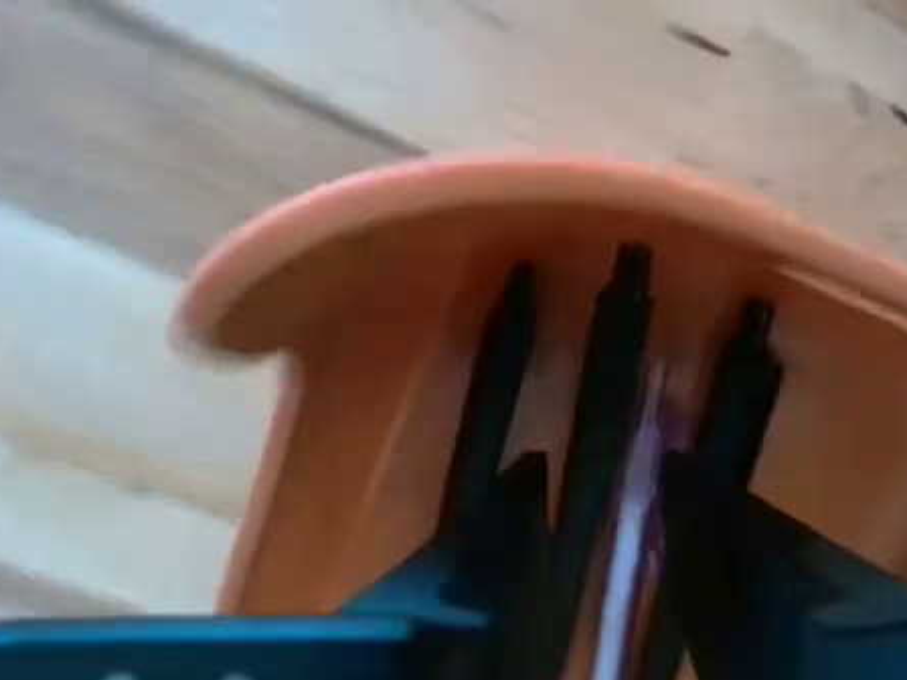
the dark pen at 626,304 lateral position vs fingertips (millimeters; use signs: + is right): +4
vertical error from the gripper axis to the dark pen at 626,304, wrist view (millimeters; count down as positive): -23
